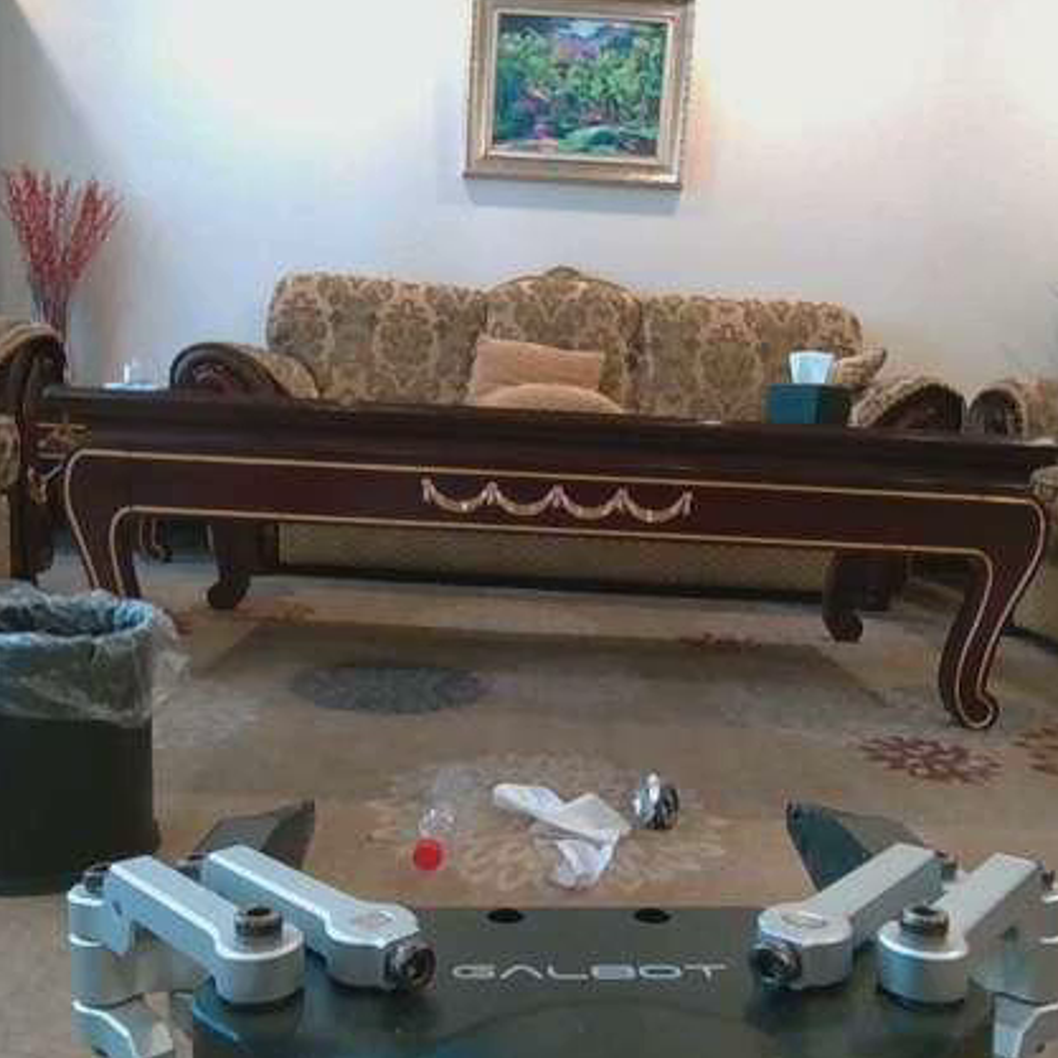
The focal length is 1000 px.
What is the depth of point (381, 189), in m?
3.666
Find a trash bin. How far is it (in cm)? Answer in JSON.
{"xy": [46, 686], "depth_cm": 97.2}
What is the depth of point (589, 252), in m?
3.696
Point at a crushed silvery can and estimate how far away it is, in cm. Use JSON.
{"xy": [655, 803], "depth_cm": 123.5}
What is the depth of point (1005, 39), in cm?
355.1
